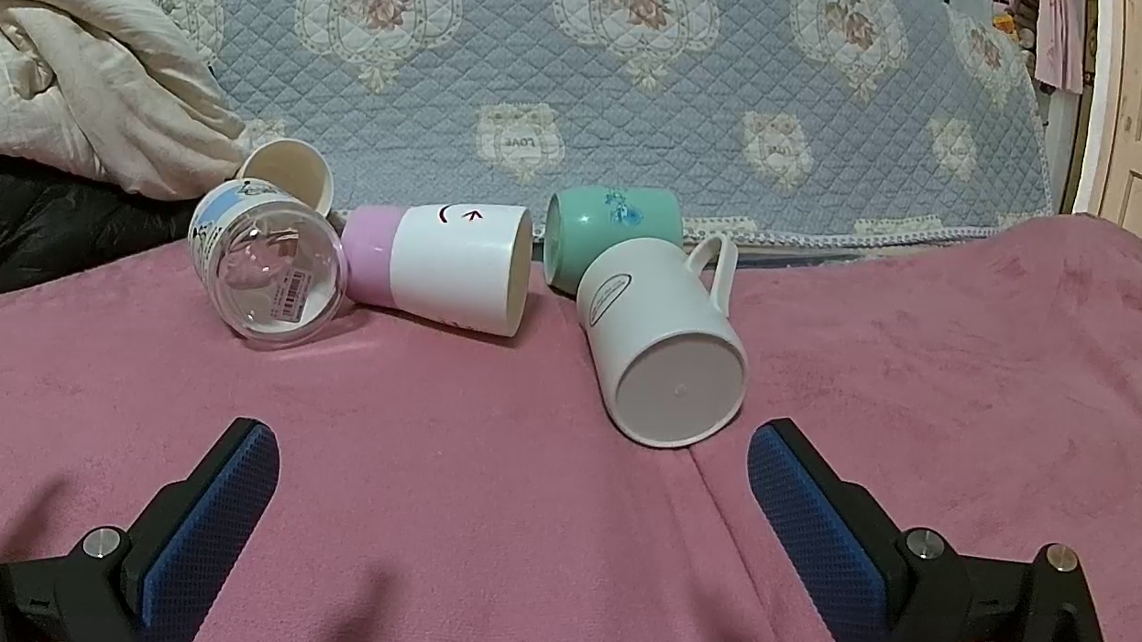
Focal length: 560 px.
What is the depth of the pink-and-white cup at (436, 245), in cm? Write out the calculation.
Physical span ≈ 6.6 cm
Edge pixels: (433, 320), (438, 205)
Apparent span = √((438 - 433)² + (320 - 205)²) = 115 px
Distance = focal length · physical span / apparent span = 560 · 6.6 / 115 = 32.1 cm
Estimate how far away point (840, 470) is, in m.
0.21
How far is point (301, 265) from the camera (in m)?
0.30
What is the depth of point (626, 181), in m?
0.56
